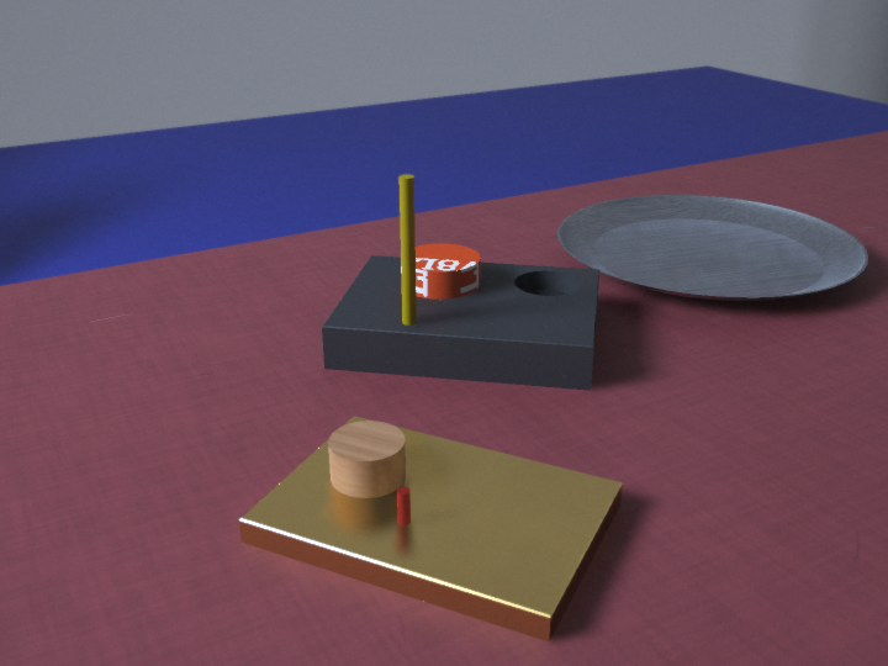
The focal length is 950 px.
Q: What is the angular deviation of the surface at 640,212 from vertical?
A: ~67 deg
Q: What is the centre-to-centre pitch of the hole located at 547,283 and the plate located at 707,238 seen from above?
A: ~130 millimetres
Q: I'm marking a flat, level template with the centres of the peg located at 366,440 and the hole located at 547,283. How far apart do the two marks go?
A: ~165 millimetres
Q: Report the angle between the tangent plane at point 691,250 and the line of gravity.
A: ~90 deg
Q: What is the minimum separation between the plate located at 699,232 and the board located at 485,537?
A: ~166 millimetres
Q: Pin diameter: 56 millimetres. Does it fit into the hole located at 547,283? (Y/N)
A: N
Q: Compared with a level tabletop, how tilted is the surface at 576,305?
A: ~0 deg
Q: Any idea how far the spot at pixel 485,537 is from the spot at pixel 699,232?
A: ~334 millimetres
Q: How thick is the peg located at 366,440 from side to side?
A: ~26 millimetres
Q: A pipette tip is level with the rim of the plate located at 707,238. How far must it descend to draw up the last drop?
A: ~10 millimetres
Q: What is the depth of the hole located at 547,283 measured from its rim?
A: ~10 millimetres
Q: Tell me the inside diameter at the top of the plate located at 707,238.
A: ~165 millimetres
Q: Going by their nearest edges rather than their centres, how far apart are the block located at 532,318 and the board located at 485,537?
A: ~52 millimetres
